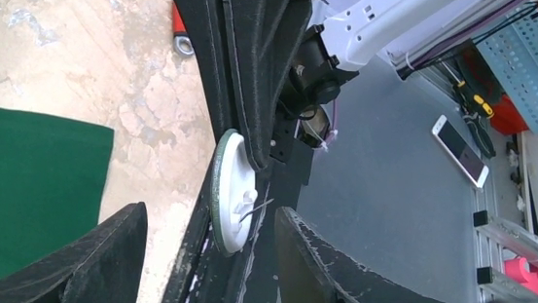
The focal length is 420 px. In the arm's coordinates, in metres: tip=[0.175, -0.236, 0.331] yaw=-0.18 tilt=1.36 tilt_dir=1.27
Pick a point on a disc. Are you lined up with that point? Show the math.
Disc: at (233, 174)
Going straight down, the gripper lands at: (210, 212)
Error right in the image: about -0.002 m
Error up in the image: about 0.007 m
Image right, in the arm's axes = (cos(yaw), sin(yaw)) = (cos(-0.18), sin(-0.18)) = (0.984, -0.179)
Image up, in the arm's axes = (-sin(yaw), cos(yaw)) = (0.179, 0.984)
Move = error right * image right + error up * image up = -0.002 * (0.984, -0.179) + 0.007 * (0.179, 0.984) = (-0.001, 0.007) m
New position = tip + move = (0.175, -0.236) + (-0.001, 0.007) = (0.174, -0.229) m
Distance to move = sqrt((-0.001)^2 + 0.007^2) = 0.007 m
Lined up (within 0.02 m)? 0.007 < 0.02, so yes
